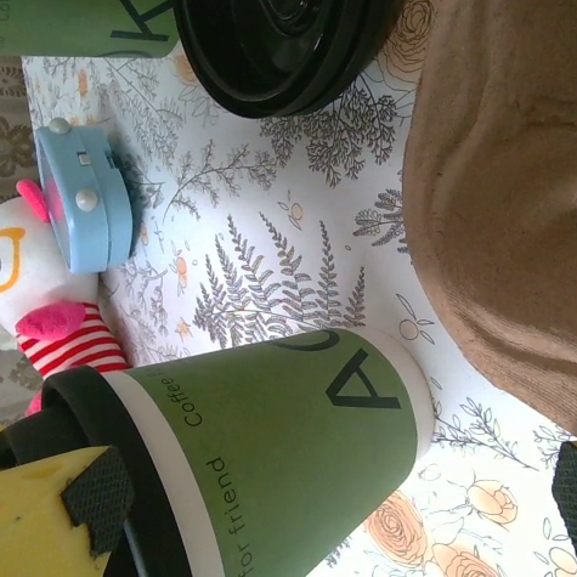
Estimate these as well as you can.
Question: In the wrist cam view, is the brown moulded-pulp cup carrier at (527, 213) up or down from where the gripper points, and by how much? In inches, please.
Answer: up by 1.5

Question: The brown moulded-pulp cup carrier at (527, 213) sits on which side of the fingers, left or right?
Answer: right

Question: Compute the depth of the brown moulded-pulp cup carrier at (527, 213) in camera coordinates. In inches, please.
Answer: 4.5

